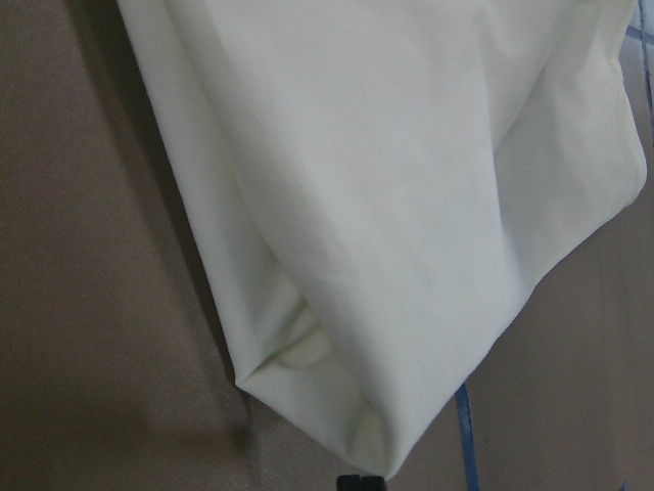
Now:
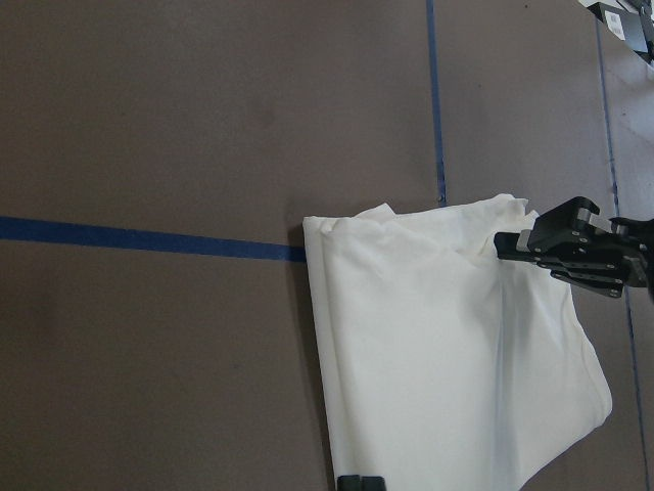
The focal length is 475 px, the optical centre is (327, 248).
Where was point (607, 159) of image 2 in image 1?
out of view
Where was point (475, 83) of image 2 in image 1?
out of view
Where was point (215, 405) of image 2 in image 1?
out of view
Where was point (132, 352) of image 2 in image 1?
out of view
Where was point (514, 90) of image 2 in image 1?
out of view
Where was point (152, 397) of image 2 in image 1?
out of view
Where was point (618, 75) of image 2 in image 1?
out of view
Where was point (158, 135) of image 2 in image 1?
out of view
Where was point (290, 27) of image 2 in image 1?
out of view
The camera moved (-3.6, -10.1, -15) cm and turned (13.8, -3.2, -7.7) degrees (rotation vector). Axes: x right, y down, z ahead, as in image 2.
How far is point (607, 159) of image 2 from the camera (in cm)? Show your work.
In image 1: out of view, so can't triangulate
Depth ≈ 67.3 cm
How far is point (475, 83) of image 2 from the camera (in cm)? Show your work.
In image 1: out of view, so can't triangulate
Depth ≈ 47.7 cm
